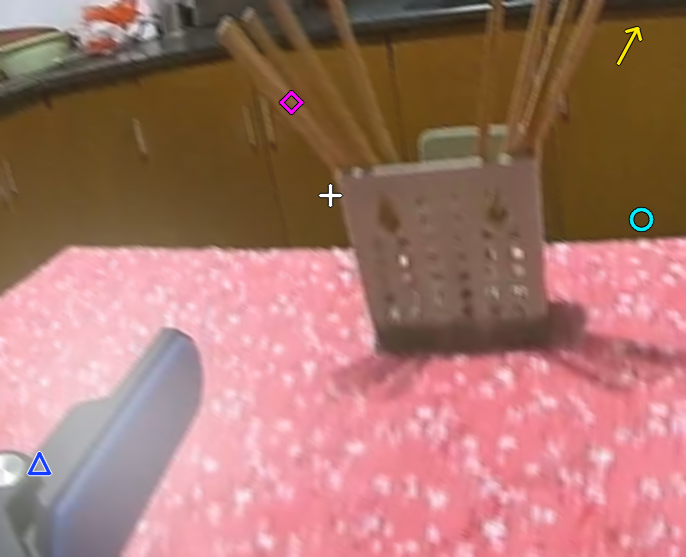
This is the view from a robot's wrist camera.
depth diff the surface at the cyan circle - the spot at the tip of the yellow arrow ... 23 cm.
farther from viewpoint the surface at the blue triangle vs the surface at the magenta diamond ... The surface at the magenta diamond.
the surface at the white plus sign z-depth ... 172 cm.
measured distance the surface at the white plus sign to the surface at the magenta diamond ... 135 cm.
